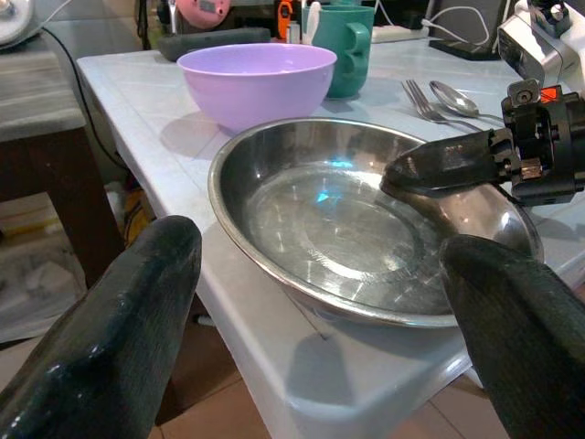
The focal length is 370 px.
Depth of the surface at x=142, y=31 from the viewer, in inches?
35.2 in

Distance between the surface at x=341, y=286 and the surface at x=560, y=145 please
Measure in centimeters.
13.1 cm

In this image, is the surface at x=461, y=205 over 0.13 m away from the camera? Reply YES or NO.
YES

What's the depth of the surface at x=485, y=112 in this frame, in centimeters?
43.1 cm

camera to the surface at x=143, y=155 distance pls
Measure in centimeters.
32.6 cm

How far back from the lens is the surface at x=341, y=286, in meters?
0.194 m

